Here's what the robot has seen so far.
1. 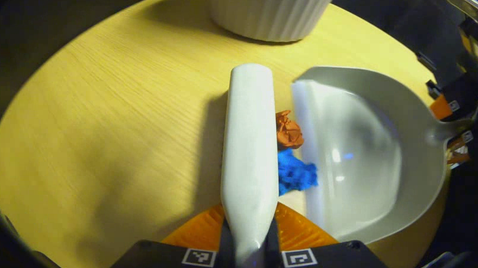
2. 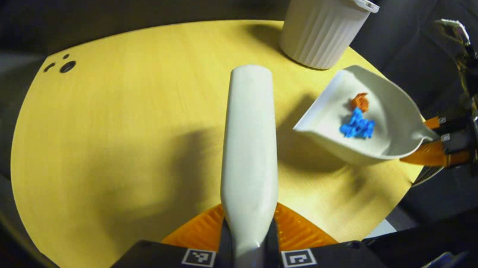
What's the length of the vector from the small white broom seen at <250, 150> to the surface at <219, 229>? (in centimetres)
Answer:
6.0 centimetres
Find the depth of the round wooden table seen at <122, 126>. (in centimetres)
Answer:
21.6 centimetres
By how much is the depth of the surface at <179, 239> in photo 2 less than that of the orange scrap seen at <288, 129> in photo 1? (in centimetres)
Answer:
8.3 centimetres
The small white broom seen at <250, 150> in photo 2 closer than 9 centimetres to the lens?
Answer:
no
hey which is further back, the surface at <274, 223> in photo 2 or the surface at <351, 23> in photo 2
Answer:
the surface at <351, 23> in photo 2
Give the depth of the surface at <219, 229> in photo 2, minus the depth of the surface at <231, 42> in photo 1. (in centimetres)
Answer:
-13.5 centimetres
